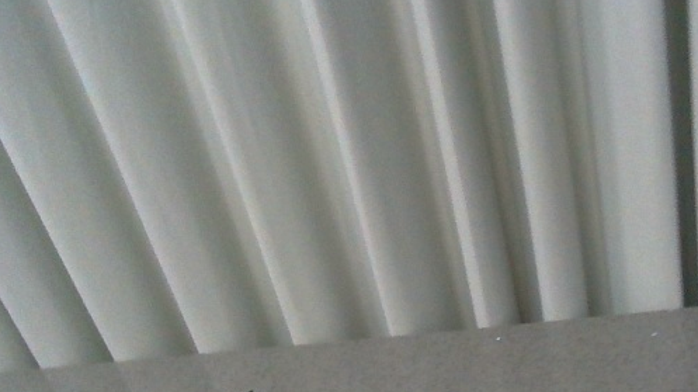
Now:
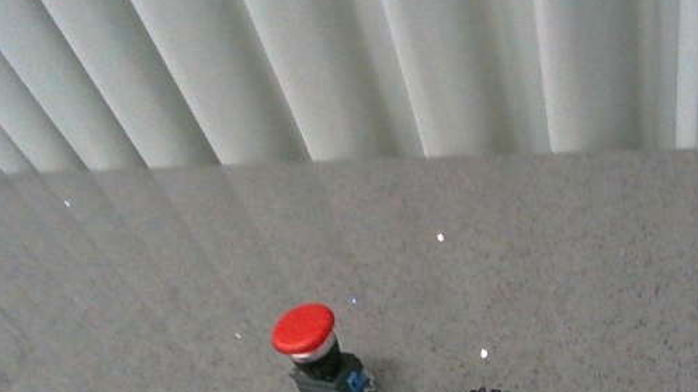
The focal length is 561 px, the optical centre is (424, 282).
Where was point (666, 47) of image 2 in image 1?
[459, 259]
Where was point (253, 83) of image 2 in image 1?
[150, 293]
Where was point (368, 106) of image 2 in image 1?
[247, 307]
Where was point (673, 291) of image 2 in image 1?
out of view
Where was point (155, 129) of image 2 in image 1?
[56, 334]
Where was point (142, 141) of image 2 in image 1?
[42, 344]
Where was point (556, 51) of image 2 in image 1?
[383, 264]
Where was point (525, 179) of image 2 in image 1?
[368, 357]
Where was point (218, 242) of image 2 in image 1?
out of view
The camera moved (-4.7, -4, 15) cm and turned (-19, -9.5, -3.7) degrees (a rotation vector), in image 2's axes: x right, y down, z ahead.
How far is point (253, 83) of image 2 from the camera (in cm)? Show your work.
Same point in image 1: (150, 293)
Lens distortion: small
Without the rotation = (150, 293) rotated by (19, 9.5, 3.7) degrees = (253, 91)
Disparity in y = 91 − 83 = 8 px, too small to triangulate
Estimated depth ≈ 63.7 cm
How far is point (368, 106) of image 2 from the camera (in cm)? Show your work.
Same point in image 1: (247, 307)
Lens distortion: small
Without the rotation = (247, 307) rotated by (19, 9.5, 3.7) degrees = (345, 110)
Disparity in x = 345 − 368 = -23 px
Pixels from centre = 345 − 424 = -79 px
Depth = (focal length × move right − pixels from centre × move ahead) / disparity = (561 × (-4.7) − (-79) × 15) / (-23) = (-2636.7 − (-1185)) / (-23) = -1451.7 / (-23) = 63.1 cm
